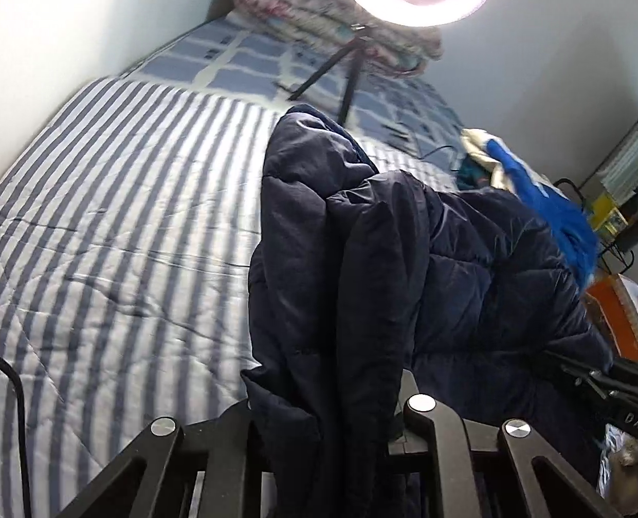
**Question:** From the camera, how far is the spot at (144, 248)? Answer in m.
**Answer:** around 0.224 meters

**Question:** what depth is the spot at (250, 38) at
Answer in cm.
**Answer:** around 74.4 centimeters

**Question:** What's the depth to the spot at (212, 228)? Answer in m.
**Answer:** around 0.264 meters

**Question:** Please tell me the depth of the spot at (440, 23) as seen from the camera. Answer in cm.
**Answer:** around 37.2 centimeters

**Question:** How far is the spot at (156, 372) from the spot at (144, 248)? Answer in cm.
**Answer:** around 10.3 centimeters

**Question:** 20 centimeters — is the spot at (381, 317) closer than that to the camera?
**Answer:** yes

